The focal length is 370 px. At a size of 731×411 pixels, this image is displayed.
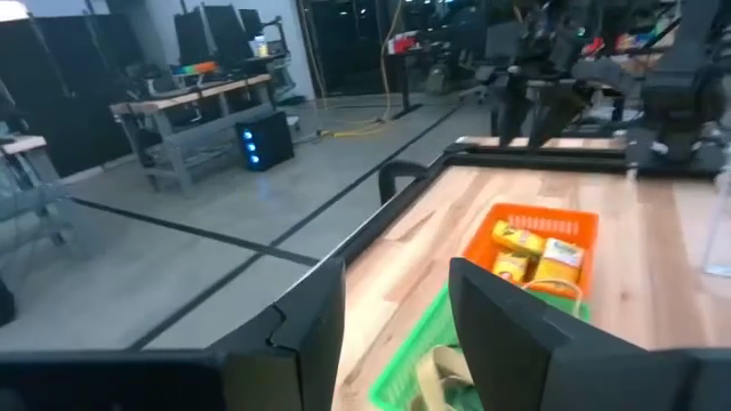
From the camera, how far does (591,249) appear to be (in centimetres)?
35.8

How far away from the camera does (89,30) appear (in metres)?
3.733

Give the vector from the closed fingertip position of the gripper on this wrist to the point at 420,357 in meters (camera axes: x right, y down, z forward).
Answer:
(0.031, 0.097, 0.178)

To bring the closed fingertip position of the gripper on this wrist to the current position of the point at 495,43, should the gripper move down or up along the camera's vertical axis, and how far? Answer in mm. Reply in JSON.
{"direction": "up", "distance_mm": 206}

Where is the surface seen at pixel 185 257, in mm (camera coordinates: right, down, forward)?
(-1190, 317, 2405)

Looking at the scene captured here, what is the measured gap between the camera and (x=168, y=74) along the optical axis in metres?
3.400

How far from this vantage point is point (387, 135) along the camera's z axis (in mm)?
4221

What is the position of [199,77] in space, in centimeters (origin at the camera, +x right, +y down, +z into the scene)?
(-159.3, -124.7, 347.3)

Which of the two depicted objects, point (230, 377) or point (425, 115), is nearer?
point (230, 377)

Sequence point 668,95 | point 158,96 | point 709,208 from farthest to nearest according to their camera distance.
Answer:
point 158,96, point 668,95, point 709,208

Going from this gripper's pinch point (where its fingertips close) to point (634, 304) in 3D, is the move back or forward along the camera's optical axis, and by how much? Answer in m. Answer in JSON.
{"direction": "forward", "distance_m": 0.245}

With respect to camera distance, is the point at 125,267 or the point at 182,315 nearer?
the point at 182,315

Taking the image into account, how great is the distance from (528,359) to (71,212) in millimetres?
3362

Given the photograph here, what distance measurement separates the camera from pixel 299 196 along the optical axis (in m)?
3.024

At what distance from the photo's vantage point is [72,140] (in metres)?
3.853

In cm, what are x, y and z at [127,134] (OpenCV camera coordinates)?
(-228.3, -71.0, 347.9)

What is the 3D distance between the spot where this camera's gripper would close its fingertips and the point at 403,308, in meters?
0.304

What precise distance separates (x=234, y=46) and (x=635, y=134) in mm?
4288

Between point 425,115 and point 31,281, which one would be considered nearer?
point 31,281

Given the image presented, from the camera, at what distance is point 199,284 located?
2084 millimetres

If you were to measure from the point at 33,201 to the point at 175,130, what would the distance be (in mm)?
1242

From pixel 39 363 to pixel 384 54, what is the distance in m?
5.136

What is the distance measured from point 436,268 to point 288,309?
0.398 m

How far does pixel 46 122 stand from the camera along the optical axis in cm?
365.5

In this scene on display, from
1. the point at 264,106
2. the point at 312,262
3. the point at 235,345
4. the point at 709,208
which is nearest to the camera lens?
the point at 235,345

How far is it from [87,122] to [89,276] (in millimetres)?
2402

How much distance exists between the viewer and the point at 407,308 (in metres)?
0.398
